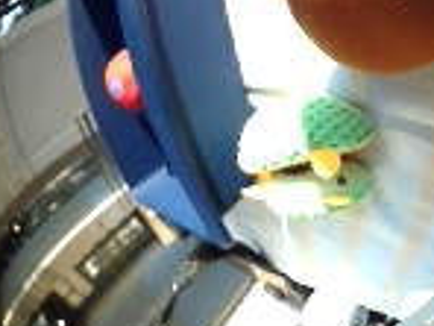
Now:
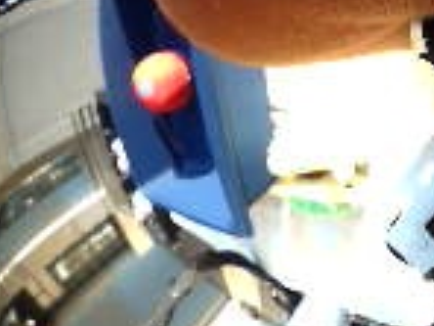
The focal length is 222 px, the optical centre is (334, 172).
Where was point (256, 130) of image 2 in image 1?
[227, 119]
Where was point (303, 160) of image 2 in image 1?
[274, 153]
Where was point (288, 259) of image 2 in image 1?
[293, 255]
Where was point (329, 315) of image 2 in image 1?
[341, 310]
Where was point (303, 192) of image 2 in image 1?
[285, 196]
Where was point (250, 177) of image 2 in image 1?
[224, 176]
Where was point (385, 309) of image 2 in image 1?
[399, 308]
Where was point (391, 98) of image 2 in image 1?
hidden
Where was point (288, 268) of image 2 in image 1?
[294, 263]
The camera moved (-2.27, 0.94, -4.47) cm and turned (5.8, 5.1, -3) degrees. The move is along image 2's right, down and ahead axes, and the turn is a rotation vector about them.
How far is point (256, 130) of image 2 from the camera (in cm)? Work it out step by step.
Match in image 1: (227, 119)
Lens distortion: too large to triangulate
Depth by eye: about 20.2 cm
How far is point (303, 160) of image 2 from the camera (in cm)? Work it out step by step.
Match in image 1: (274, 153)
Lens distortion: small
With the camera's turn undone = (274, 153) rotated by (-5.8, -5.1, 3) degrees = (253, 172)
Disparity in x = 253 - 303 = -50 px
Pixels from centre = 253 - 334 = -81 px
Depth = (focal length * move right - pixels from centre * move ahead) / disparity = (222 * (-2.27) - (-81) * (-4.47)) / (-50) = (-503.94 - 362.07) / (-50) = -866.01 / (-50) = 17.3 cm
